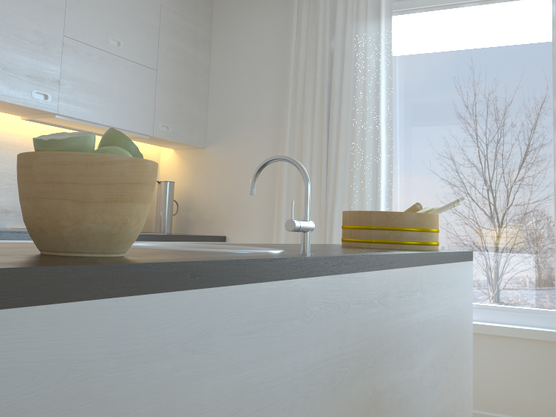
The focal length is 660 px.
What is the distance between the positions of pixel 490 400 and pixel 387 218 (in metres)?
1.72

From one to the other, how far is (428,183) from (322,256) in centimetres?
276

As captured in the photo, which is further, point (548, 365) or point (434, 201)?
point (434, 201)

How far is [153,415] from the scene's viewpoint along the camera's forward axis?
0.86 m

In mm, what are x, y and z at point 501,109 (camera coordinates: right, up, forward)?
(1282, 570, 3796)

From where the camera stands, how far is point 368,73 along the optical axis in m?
3.98

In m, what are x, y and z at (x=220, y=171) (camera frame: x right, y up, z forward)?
(-0.39, 0.26, 4.52)

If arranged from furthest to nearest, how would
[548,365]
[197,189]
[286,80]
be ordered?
[197,189] → [286,80] → [548,365]

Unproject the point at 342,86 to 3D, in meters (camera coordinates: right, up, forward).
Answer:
(0.40, 0.75, 4.04)

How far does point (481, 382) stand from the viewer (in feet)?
12.2

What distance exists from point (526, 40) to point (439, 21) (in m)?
0.52

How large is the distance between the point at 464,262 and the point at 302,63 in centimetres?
206

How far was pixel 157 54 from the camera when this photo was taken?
4072 millimetres

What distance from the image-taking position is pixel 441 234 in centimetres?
393

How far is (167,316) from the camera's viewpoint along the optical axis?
2.91ft

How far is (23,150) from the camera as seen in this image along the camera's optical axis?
3.64m

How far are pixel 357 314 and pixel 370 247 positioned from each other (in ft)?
3.21

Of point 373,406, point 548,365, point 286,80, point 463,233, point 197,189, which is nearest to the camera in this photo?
point 373,406

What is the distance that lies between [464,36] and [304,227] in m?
2.92

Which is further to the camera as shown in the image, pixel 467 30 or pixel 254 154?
pixel 254 154

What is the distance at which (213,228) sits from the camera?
178 inches

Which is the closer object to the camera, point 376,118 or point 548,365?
point 548,365

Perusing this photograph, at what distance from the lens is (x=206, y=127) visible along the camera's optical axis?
4.59m
